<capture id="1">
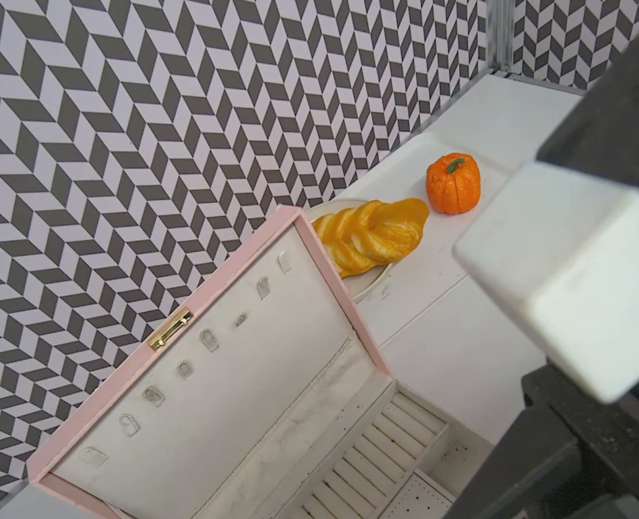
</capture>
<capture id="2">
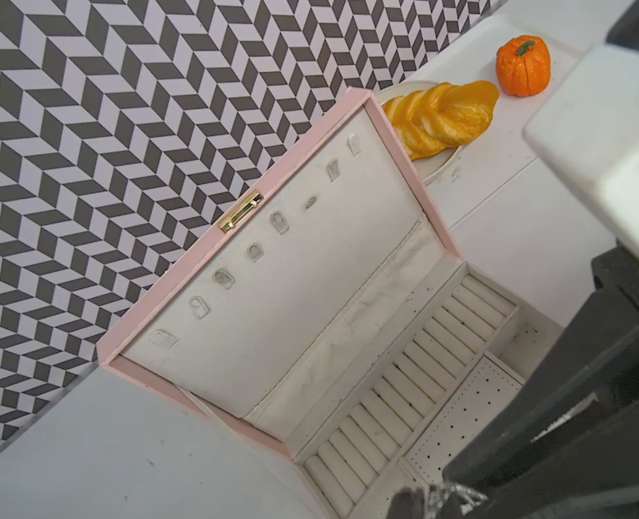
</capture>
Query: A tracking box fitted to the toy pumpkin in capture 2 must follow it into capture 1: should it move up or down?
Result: down
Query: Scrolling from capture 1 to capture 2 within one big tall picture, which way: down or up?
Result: down
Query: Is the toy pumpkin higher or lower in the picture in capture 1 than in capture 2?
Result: lower
